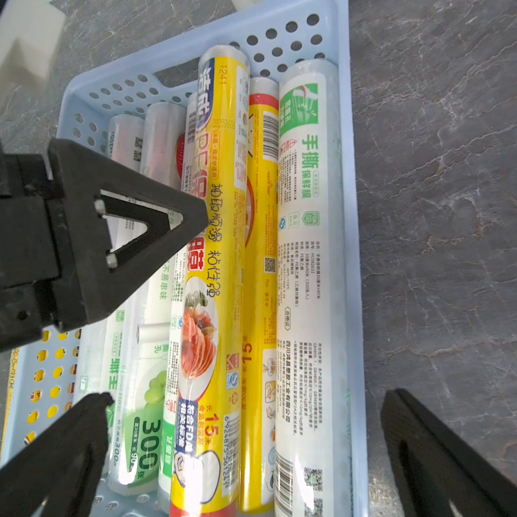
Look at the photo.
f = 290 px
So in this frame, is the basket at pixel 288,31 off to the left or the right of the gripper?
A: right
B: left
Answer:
A
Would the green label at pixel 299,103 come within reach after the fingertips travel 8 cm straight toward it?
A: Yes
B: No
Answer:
B
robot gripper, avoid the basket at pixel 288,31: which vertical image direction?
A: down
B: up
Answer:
A
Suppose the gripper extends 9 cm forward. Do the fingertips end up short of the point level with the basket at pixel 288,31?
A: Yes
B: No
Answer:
A
